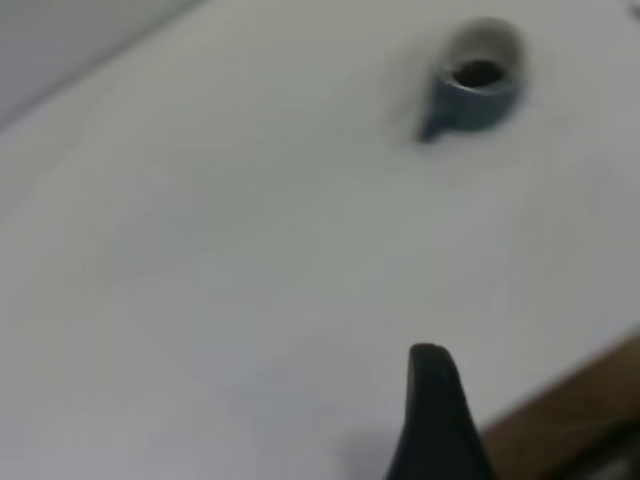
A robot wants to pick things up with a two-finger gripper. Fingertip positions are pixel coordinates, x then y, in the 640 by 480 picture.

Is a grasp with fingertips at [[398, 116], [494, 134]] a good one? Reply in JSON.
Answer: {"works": false, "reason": "slips"}

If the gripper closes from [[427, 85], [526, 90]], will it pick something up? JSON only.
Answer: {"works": true}

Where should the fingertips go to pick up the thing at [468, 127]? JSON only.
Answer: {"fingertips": [[431, 73], [526, 92]]}

